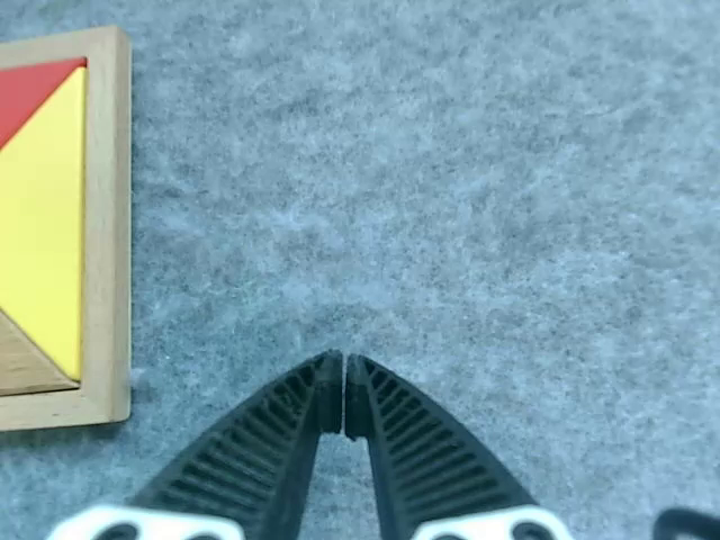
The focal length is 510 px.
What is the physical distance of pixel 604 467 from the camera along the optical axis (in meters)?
0.129

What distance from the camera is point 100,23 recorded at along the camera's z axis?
167 millimetres

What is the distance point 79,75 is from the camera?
0.497 feet

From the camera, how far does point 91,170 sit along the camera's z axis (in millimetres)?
146

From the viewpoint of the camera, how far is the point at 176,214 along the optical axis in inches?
5.95

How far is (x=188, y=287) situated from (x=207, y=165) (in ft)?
0.122

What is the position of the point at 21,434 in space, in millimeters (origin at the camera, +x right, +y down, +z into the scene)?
(-99, 46, 143)

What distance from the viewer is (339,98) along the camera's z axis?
0.153 meters

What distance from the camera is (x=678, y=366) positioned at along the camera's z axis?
13.2 cm

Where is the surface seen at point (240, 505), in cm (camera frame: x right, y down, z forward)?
(-2.2, 3.8, 8.2)

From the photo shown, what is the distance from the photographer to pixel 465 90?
150mm

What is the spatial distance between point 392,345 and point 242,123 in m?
0.081

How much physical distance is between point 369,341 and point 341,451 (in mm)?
30

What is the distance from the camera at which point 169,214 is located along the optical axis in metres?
0.151

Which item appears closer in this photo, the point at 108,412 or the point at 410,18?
the point at 108,412

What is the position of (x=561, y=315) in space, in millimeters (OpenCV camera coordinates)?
(50, 12, 136)

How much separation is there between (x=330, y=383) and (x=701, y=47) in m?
0.141

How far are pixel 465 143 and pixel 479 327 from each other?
53mm

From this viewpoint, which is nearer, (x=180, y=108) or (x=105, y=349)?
(x=105, y=349)

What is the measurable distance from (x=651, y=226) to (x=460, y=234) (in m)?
0.051
